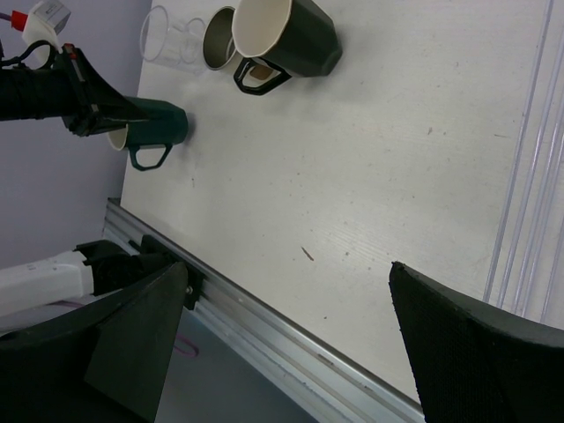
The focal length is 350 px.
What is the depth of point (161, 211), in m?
0.676
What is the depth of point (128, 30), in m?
0.733
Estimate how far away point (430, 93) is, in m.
0.348
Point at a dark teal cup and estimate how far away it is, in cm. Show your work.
Pixel: (165, 129)
Edge pixels: (132, 164), (164, 101)
Apparent span = √((164 - 132)² + (164 - 101)²) = 71 px
Actual span ≈ 11.4 cm
Distance = focal length × actual span / apparent span = 350 × 11.4 / 71 = 56.2 cm
